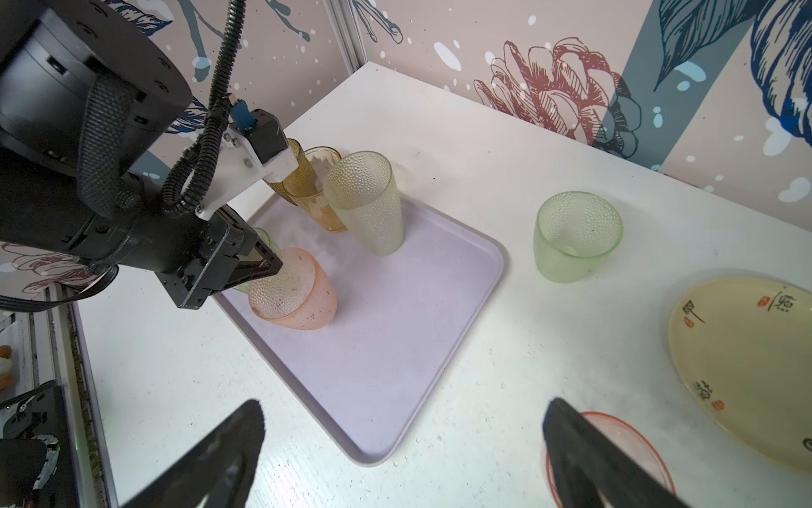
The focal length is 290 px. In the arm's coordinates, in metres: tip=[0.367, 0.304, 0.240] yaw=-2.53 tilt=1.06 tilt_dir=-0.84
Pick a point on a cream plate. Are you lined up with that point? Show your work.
Cream plate: at (740, 323)
Where the gripper would land if lowered vertically: (450, 435)
Error right in the image ≈ 0.282 m
Error up in the image ≈ 0.080 m
Image right, in the arm's axes = (cos(yaw), sin(yaw)) = (cos(-2.53), sin(-2.53)) = (-0.819, -0.574)
Image up, in the arm's axes = (-sin(yaw), cos(yaw)) = (0.574, -0.819)
Move = error right × image right + error up × image up = 0.282 × (-0.819, -0.574) + 0.080 × (0.574, -0.819) = (-0.185, -0.227) m
Goal = tip + move = (0.367, 0.304) + (-0.185, -0.227) = (0.182, 0.077) m
Distance to move = √((-0.185)² + (-0.227)²) = 0.293 m
Lined up (within 0.02 m)? 0.293 ≥ 0.02, so no
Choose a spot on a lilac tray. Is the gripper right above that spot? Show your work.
Lilac tray: at (362, 369)
Where the gripper would land if lowered vertically: (450, 435)
Error right in the image ≈ -0.094 m
Error up in the image ≈ 0.061 m
Image right, in the arm's axes = (cos(yaw), sin(yaw)) = (cos(-2.53), sin(-2.53)) = (-0.819, -0.574)
Image up, in the arm's axes = (-sin(yaw), cos(yaw)) = (0.574, -0.819)
Move = error right × image right + error up × image up = -0.094 × (-0.819, -0.574) + 0.061 × (0.574, -0.819) = (0.112, 0.004) m
Goal = tip + move = (0.367, 0.304) + (0.112, 0.004) = (0.479, 0.308) m
Distance to move = √(0.112² + 0.004²) = 0.112 m
Lined up (within 0.02 m)? 0.112 ≥ 0.02, so no
